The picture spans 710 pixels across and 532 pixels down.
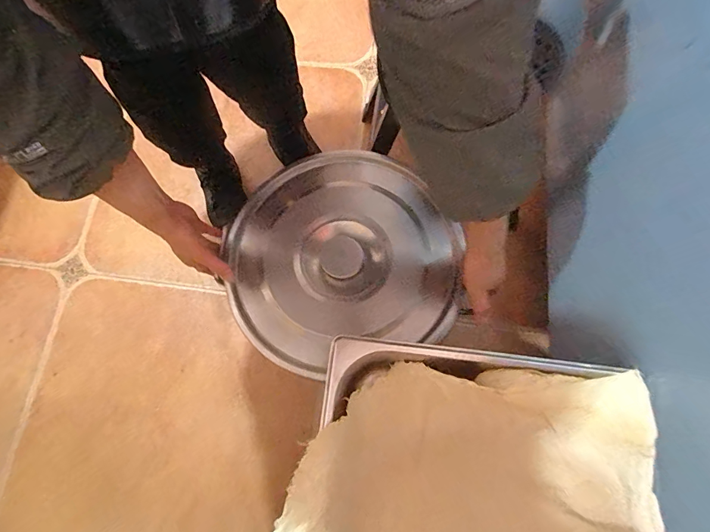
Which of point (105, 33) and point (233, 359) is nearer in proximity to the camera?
point (105, 33)

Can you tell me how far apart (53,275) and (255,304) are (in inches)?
24.73

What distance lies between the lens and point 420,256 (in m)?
0.635

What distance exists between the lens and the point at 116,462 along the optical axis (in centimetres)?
81.2

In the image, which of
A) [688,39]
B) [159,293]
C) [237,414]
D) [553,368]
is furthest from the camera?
[159,293]

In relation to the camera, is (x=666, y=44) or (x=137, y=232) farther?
(x=137, y=232)

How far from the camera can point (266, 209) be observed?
669mm

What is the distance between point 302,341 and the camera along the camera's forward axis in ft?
1.960

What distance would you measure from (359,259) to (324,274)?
2.34 inches

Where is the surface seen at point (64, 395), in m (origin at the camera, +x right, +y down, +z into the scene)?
(-0.624, 0.278, 0.865)

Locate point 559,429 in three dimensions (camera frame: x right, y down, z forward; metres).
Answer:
(0.194, 0.156, 0.397)

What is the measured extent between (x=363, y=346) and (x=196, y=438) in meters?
0.545

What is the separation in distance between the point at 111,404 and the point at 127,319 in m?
0.181

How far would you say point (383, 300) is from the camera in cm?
75.1

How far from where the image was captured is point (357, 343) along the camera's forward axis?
456 millimetres

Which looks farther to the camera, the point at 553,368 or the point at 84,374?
the point at 84,374

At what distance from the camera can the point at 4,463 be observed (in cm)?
81.0

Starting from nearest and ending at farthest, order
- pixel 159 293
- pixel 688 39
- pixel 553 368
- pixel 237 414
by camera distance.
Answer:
pixel 553 368 < pixel 688 39 < pixel 237 414 < pixel 159 293

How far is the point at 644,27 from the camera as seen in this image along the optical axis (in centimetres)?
57.0

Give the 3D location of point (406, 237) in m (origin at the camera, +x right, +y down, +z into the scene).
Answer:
(0.080, -0.044, 0.647)

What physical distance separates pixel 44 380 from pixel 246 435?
47.0cm

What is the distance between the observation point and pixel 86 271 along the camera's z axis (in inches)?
36.52

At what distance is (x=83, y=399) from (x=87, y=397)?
10mm
